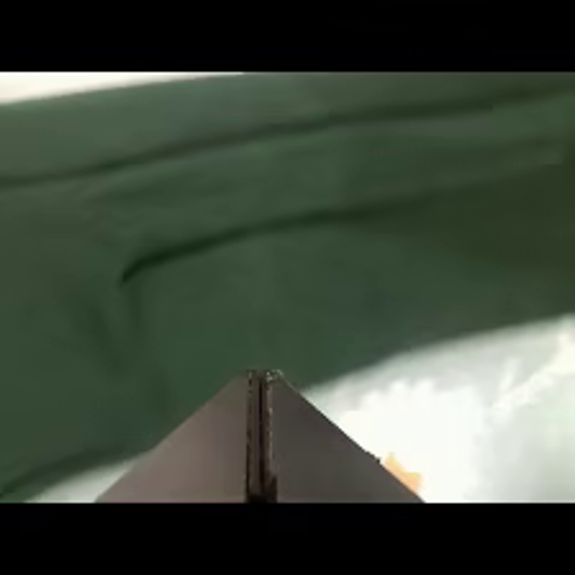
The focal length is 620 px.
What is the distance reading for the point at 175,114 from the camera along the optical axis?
12.34 inches

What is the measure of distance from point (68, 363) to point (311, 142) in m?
0.182

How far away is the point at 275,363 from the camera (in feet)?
1.118

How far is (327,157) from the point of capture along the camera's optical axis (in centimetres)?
36.1

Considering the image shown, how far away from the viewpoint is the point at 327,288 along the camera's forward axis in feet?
1.179

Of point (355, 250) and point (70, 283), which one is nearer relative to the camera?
point (70, 283)

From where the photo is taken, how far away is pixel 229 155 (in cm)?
32.9

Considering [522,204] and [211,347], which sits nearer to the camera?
[211,347]

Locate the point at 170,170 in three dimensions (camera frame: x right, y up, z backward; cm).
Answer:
(-4.9, 6.4, -31.2)

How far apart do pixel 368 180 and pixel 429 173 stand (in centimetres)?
5.3

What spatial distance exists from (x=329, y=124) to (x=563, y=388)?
273 mm

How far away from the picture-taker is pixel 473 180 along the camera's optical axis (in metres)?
0.423

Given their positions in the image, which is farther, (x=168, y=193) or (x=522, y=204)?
(x=522, y=204)

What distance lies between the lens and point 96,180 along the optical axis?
29.2cm

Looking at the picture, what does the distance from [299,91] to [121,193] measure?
0.407ft

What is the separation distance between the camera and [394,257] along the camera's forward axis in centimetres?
38.6

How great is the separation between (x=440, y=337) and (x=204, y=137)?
0.200 m

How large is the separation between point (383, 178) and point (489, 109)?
0.113m

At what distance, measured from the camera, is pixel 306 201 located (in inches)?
13.91

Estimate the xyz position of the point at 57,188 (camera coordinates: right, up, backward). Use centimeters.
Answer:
(-9.7, 5.0, -28.4)

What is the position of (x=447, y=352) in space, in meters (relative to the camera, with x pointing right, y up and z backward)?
(0.119, -0.037, -0.407)
